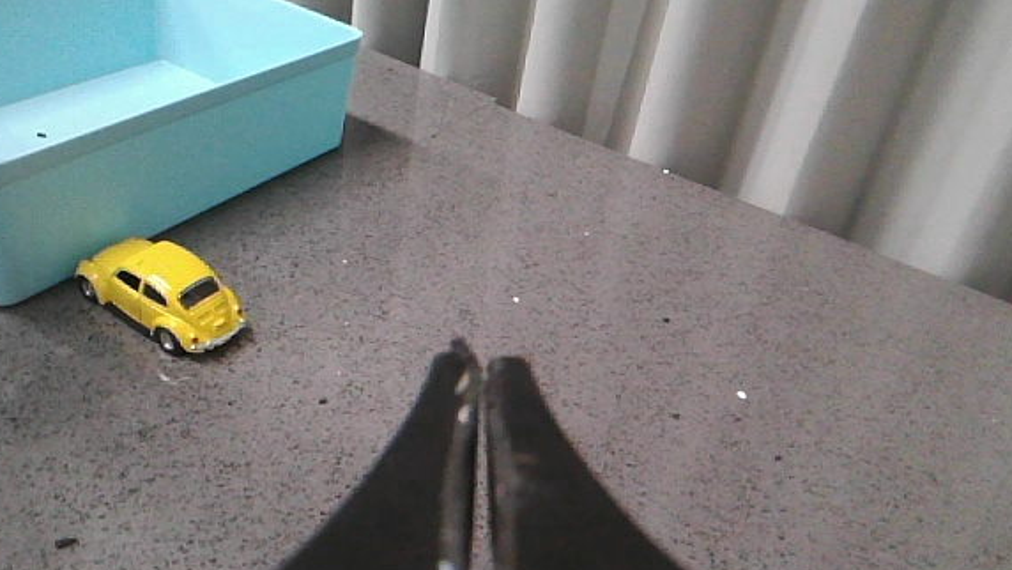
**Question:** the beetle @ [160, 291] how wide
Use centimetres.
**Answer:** 4.8 cm

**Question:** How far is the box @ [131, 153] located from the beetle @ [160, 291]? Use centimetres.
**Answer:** 9.2 cm

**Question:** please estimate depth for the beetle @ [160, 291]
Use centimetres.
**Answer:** 48.9 cm

